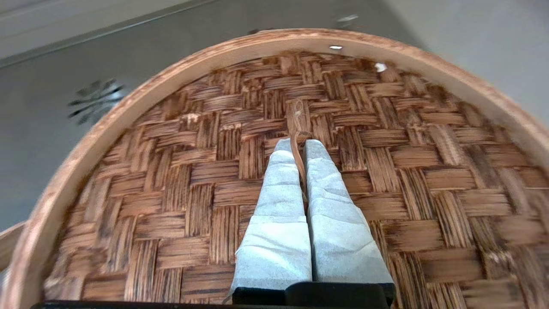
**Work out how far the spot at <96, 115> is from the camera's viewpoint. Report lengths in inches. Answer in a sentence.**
Measured from the camera, the spot at <96, 115> is 15.5in away.

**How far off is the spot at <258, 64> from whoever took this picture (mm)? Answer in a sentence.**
The z-distance from the camera to the spot at <258, 64> is 196mm.

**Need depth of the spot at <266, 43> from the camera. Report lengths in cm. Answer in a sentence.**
The depth of the spot at <266, 43> is 19.5cm.

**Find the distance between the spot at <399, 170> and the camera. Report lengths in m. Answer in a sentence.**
The distance between the lens and the spot at <399, 170> is 0.150m.

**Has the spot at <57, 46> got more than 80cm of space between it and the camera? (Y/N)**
N

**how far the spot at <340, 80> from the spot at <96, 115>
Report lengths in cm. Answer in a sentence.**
The spot at <340, 80> and the spot at <96, 115> sit about 36.5cm from each other.

